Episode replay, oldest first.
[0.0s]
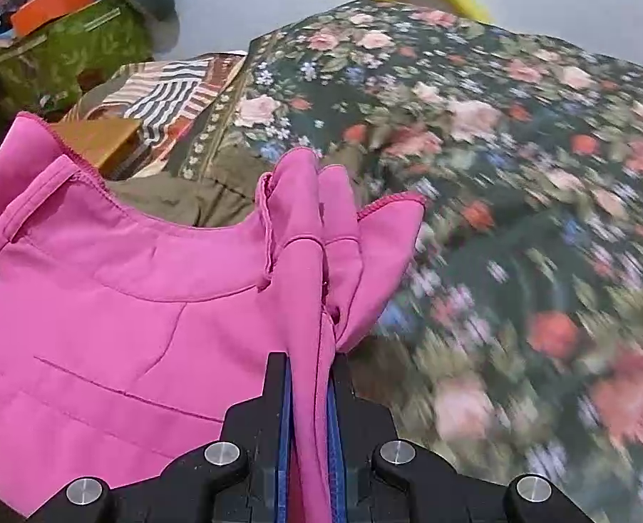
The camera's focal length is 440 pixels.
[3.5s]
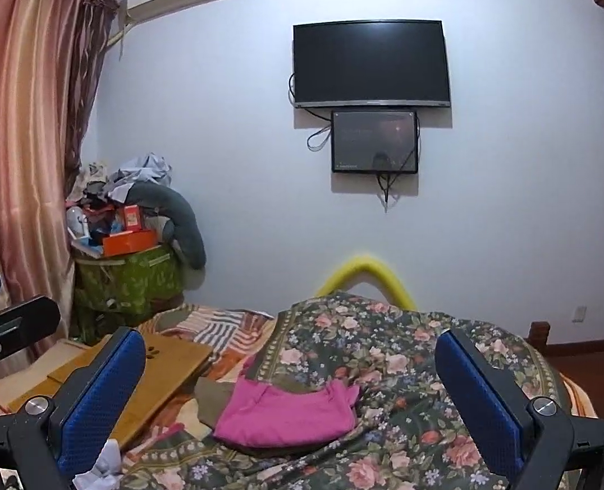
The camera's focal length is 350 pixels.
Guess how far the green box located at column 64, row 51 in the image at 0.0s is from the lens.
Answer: 110 cm
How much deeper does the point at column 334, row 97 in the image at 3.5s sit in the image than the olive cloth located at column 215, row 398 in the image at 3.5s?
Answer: 85 cm
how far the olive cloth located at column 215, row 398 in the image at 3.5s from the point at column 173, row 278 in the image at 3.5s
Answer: 127 cm
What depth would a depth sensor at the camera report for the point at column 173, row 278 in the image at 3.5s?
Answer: 180 cm
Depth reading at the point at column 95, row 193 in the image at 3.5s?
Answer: 177 cm
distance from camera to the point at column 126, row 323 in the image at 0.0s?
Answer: 16 cm
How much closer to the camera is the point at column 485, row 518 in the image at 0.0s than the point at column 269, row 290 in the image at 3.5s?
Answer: 178 cm
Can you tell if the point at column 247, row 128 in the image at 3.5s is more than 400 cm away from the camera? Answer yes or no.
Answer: no
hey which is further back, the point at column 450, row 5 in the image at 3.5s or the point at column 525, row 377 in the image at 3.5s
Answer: the point at column 450, row 5 in the image at 3.5s
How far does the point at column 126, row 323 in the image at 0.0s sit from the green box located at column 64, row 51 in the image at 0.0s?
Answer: 136 cm
